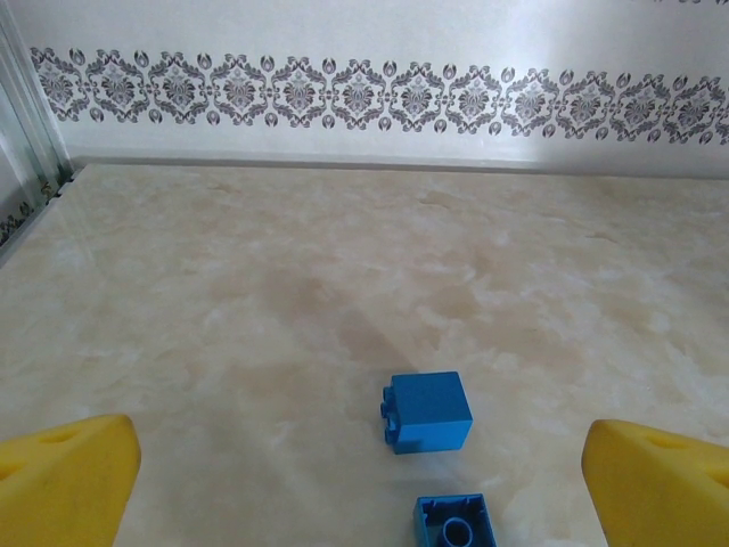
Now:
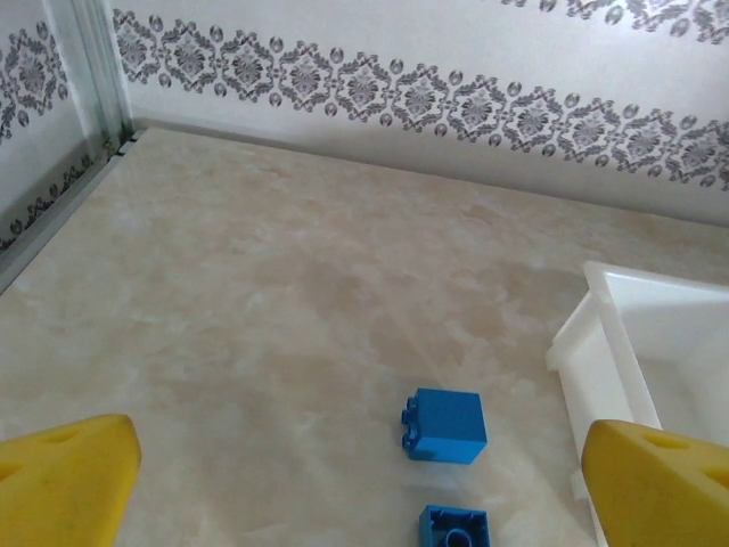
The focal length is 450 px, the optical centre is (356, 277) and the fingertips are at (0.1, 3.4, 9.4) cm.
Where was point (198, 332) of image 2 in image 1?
[154, 358]
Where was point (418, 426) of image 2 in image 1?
[397, 415]
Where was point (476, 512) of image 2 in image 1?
[472, 495]
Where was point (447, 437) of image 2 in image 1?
[429, 421]
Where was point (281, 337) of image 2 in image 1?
[244, 350]
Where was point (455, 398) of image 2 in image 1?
[431, 379]
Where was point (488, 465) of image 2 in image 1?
[480, 446]
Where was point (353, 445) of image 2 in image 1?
[333, 449]
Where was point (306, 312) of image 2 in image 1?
[268, 321]
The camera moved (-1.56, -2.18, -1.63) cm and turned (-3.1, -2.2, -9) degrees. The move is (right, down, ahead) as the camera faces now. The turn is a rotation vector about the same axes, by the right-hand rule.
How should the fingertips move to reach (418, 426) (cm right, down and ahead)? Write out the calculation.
Same point in image 1: (397, 415)
Lens distortion: small
Without the rotation = (397, 415) rotated by (3.1, 2.2, 9) degrees = (394, 395)
Shift in y = 395 - 426 = -31 px
Pixels from centre = 395 - 277 = 118 px
Depth = (focal length * move down - pixels from centre * move ahead) / shift = (450 * (-2.18) - 118 * (-1.63)) / (-31) = (-981 - (-192.34)) / (-31) = -788.66 / (-31) = 25.4 cm
Right of the camera = (x - centre x) * depth / focal length = (418 - 356) * 25.4 / 450 = 3.5 cm
Down from the camera = (y - centre y) * depth / focal length = (426 - 277) * 25.4 / 450 = 8.4 cm
From the fingertips = (right, down, depth) - fingertips = (3.5, 8.4, 25.4) - (0.1, 3.4, 9.4) = (3.4, 5.0, 16.0) cm
Between the fingers? no
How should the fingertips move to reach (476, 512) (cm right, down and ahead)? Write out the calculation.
Same point in image 1: (472, 495)
Lens distortion: small
Without the rotation = (472, 495) rotated by (3.1, 2.2, 9) degrees = (454, 484)
Shift in y = 484 - 512 = -28 px
Pixels from centre = 484 - 277 = 207 px
Depth = (focal length * move down - pixels from centre * move ahead) / shift = (450 * (-2.18) - 207 * (-1.63)) / (-28) = (-981 - (-337.41)) / (-28) = -643.59 / (-28) = 23.0 cm
Right of the camera ~ 6.2 cm
Down from the camera ~ 12.2 cm
From the fingertips = (right, down, depth) - fingertips = (6.2, 12.2, 23.0) - (0.1, 3.4, 9.4) = (6.1, 8.8, 13.6) cm
Between the fingers? no
